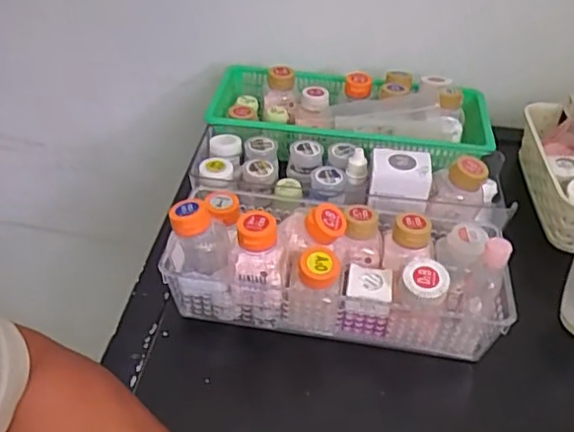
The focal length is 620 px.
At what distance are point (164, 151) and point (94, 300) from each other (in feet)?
1.098

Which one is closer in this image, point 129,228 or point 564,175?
point 564,175

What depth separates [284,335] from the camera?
0.495m

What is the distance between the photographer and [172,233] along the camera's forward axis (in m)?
0.459

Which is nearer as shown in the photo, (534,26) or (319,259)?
(319,259)

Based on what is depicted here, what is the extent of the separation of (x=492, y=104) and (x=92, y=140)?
52.4 centimetres

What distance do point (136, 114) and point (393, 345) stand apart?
0.486 meters

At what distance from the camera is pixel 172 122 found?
0.798 meters

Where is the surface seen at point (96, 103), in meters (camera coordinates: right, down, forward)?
(-0.251, -0.148, 0.804)

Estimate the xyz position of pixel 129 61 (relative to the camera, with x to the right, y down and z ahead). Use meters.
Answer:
(-0.191, -0.187, 0.743)

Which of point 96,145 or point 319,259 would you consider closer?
point 319,259

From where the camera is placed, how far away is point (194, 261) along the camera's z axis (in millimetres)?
495

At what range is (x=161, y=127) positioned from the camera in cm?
80.8

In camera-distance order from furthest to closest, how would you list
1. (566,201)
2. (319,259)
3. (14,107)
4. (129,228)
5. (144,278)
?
(129,228)
(14,107)
(566,201)
(144,278)
(319,259)

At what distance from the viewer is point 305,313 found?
47.2 centimetres

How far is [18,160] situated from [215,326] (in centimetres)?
51.6

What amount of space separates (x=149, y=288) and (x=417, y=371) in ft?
0.741

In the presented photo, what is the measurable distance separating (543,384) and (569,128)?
0.887 ft

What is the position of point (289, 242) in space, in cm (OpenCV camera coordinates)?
(0.2, 2.1, 48.7)

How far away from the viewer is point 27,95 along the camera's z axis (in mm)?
804

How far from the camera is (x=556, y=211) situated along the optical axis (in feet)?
1.890

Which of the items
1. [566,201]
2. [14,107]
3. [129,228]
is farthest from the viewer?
[129,228]

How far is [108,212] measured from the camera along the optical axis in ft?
2.998
